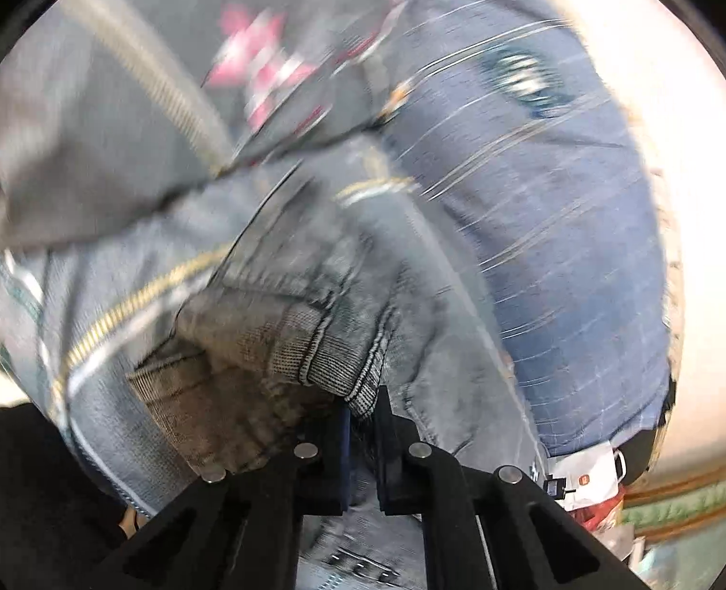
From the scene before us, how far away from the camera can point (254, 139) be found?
0.187 m

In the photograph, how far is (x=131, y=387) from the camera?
107 millimetres

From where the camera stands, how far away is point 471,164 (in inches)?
16.32

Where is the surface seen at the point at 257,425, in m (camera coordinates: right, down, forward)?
(-0.054, 0.066, 0.135)

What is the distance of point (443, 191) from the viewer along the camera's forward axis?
0.449 metres

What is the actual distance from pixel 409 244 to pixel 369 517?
0.282m

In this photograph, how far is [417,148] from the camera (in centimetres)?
42.7

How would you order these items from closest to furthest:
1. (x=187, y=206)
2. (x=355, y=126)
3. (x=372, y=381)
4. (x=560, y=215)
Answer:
(x=372, y=381)
(x=187, y=206)
(x=355, y=126)
(x=560, y=215)

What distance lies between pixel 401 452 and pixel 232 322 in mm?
102

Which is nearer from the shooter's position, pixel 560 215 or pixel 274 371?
pixel 274 371

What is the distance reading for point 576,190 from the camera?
386 millimetres

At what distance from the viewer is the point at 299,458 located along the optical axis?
0.071 meters

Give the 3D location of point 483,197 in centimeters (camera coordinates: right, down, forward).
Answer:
(19.4, -16.0, 43.4)

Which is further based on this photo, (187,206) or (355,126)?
(355,126)

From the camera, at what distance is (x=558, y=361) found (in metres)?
0.506

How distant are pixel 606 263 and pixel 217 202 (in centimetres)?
60.3

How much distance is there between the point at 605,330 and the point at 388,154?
21.37 inches

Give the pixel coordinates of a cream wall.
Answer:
[684,133]
